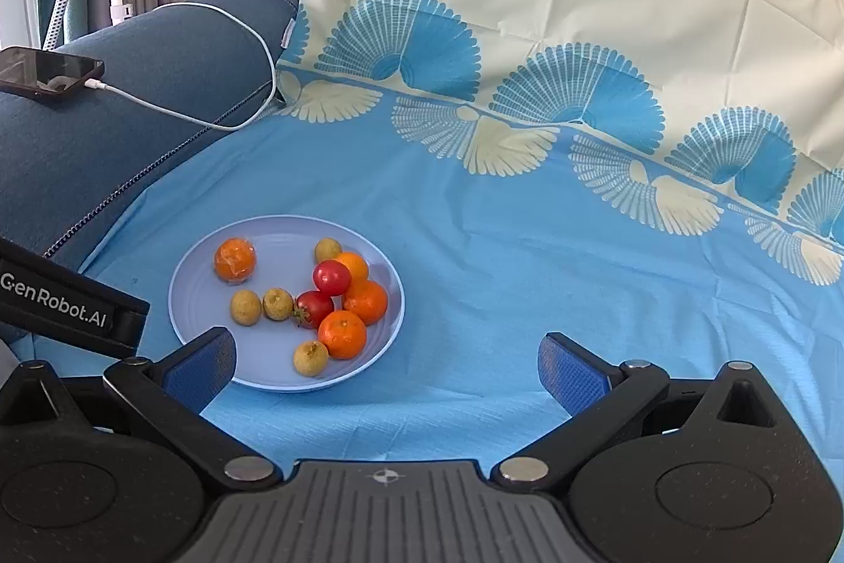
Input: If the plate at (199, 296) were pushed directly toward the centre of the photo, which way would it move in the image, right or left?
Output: right
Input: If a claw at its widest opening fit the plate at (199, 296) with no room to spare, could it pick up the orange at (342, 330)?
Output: yes
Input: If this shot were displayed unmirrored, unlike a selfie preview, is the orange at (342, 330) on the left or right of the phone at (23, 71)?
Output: right
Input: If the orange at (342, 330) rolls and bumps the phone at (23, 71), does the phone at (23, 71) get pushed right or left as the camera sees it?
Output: left
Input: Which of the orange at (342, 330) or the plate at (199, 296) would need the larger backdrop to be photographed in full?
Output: the plate
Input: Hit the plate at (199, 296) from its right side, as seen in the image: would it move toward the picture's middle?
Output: no
